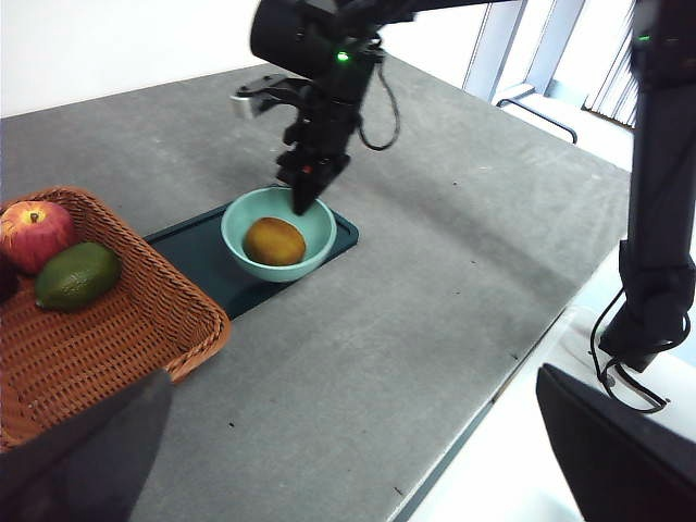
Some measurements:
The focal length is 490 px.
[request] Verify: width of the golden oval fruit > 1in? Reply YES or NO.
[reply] YES.
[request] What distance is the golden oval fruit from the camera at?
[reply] Looking through the camera, the golden oval fruit is about 22.3in away.
